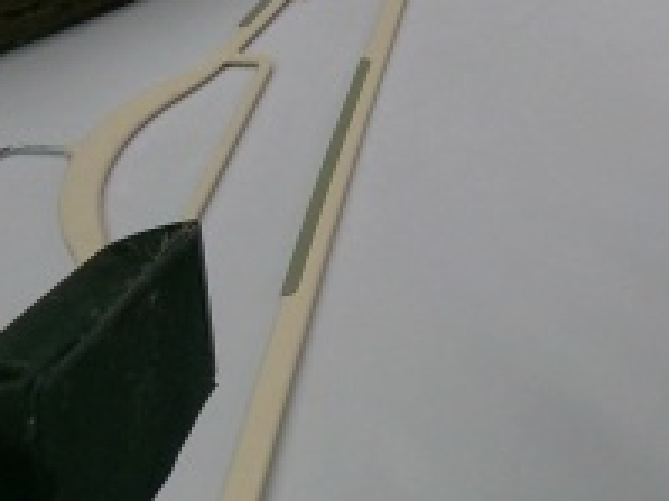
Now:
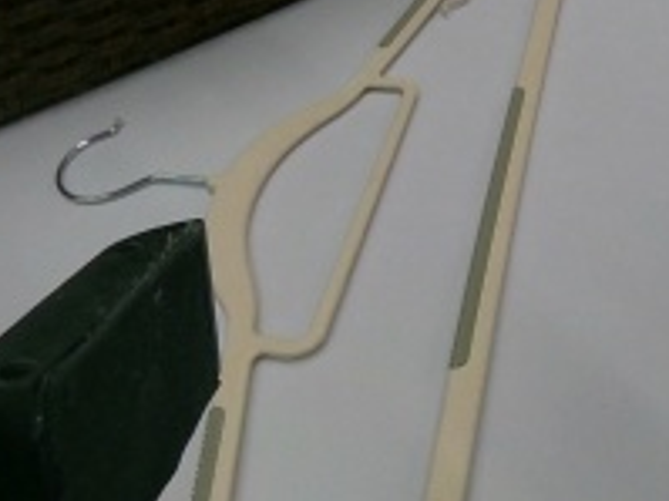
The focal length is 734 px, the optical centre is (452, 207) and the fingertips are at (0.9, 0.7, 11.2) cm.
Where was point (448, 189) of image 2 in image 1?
[294, 148]
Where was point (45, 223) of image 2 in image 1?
out of view
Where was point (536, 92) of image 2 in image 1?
[381, 62]
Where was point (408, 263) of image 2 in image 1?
[251, 213]
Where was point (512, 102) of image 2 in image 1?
[358, 71]
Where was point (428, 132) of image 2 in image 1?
[280, 101]
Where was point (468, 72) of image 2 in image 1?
[322, 48]
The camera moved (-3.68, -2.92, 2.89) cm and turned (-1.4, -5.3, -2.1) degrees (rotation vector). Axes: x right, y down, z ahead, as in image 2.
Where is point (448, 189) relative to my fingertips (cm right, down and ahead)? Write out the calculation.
In image 1: (294, 148)
Lens distortion: small
With the camera's turn undone = (294, 148) rotated by (1.4, 5.3, 2.1) degrees = (366, 126)
Disparity in x = 366 - 448 = -82 px
Pixels from centre = 366 - 452 = -86 px
Depth = (focal length * move right - pixels from centre * move ahead) / disparity = (734 * (-3.68) - (-86) * 2.89) / (-82) = (-2701.12 - (-248.54)) / (-82) = -2452.58 / (-82) = 29.9 cm
Right of the camera = (x - centre x) * depth / focal length = (448 - 452) * 29.9 / 734 = -0.2 cm
Down from the camera = (y - centre y) * depth / focal length = (189 - 207) * 29.9 / 734 = -0.7 cm
From the fingertips = (right, down, depth) - fingertips = (-0.2, -0.7, 29.9) - (0.9, 0.7, 11.2) = (-1.1, -1.4, 18.7) cm
Between the fingers? no
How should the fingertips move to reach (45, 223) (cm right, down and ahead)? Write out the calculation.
In image 1: out of view, so can't triangulate
Depth by eye: about 30.6 cm
Right of the camera = (x - centre x) * depth / focal length = (45 - 452) * 30.6 / 734 = -17.0 cm
Down from the camera = (y - centre y) * depth / focal length = (223 - 207) * 30.6 / 734 = 0.7 cm
From the fingertips = (right, down, depth) - fingertips = (-17.0, 0.7, 30.6) - (0.9, 0.7, 11.2) = (-17.9, 0.0, 19.4) cm
Between the fingers? no
